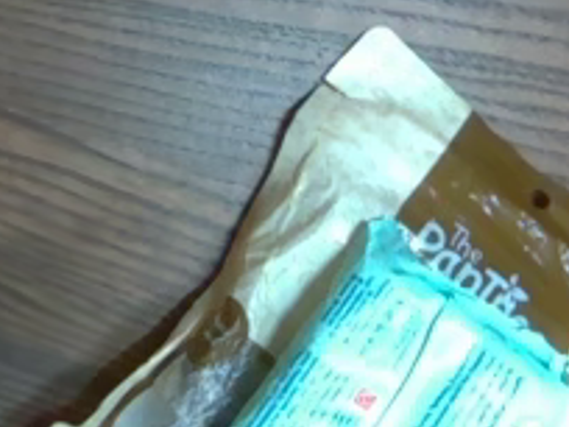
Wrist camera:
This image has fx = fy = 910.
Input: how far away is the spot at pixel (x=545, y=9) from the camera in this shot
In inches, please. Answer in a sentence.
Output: Measured from the camera, the spot at pixel (x=545, y=9) is 12.6 in away.
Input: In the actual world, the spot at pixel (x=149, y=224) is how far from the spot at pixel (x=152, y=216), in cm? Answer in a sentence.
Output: Going straight from the spot at pixel (x=149, y=224) to the spot at pixel (x=152, y=216) covers 0.3 cm.
